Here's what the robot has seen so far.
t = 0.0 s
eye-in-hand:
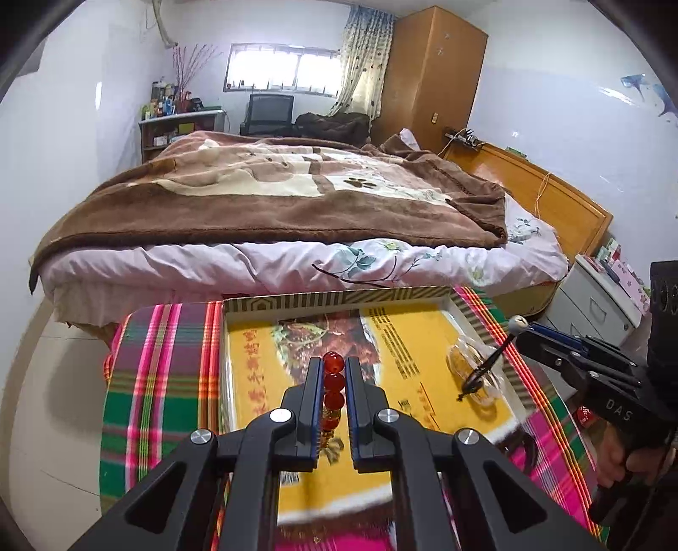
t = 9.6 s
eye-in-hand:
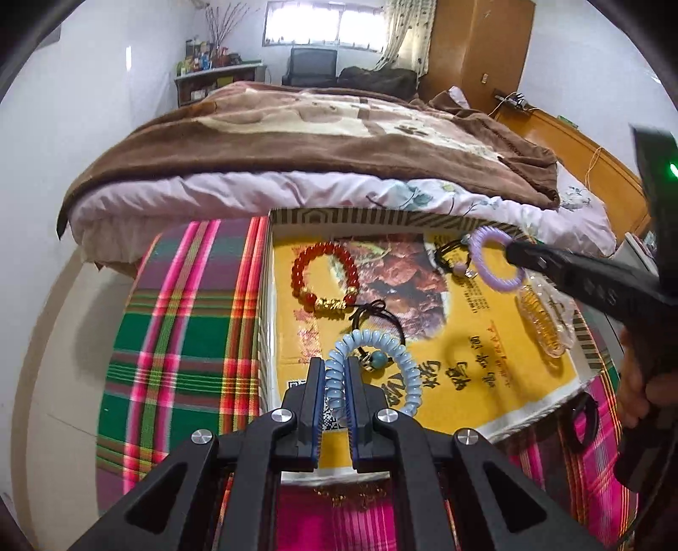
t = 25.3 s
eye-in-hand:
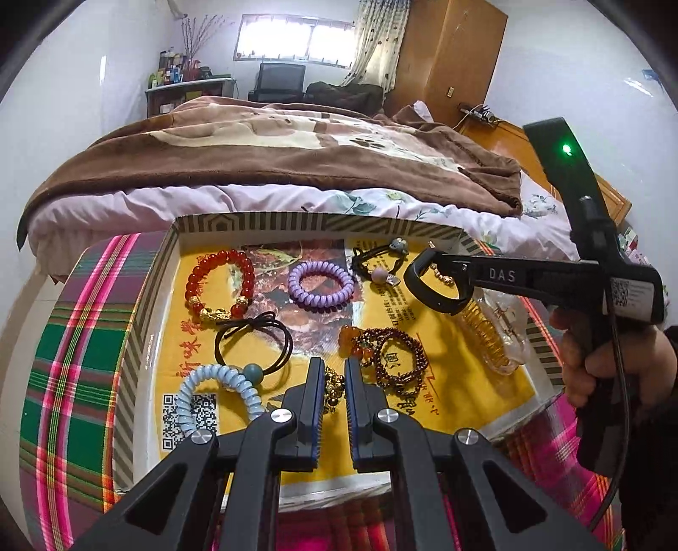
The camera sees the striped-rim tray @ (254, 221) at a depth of 0.232 m.
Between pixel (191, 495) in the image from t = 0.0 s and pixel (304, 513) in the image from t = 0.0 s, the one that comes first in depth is pixel (191, 495) in the image from t = 0.0 s.
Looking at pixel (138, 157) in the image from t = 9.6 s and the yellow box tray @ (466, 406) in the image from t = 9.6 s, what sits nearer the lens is the yellow box tray @ (466, 406) in the image from t = 9.6 s.
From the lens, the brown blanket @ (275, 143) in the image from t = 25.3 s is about 0.633 m away.
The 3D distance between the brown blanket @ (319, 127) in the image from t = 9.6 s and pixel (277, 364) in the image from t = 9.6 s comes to 0.739 m.
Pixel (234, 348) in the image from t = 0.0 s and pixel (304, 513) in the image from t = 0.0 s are 0.183 m apart.
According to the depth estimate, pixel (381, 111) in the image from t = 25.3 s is 1.900 m from the camera.
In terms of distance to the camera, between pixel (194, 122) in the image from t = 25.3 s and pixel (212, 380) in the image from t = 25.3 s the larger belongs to pixel (194, 122) in the image from t = 25.3 s.
